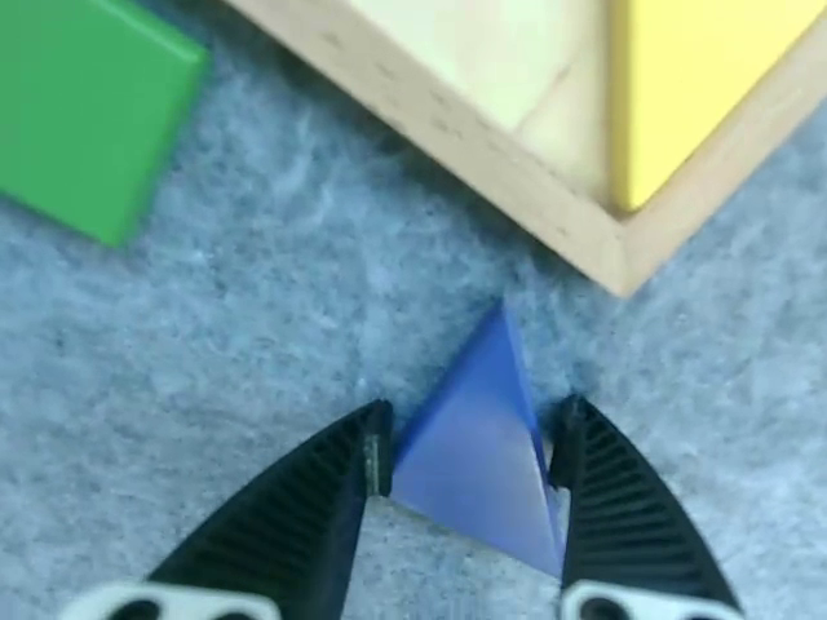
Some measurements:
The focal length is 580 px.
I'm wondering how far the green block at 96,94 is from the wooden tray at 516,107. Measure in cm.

5.9cm

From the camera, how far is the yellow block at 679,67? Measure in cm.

7.8cm

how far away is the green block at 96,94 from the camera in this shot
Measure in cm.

8.1cm

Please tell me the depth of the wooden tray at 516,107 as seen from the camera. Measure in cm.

8.7cm

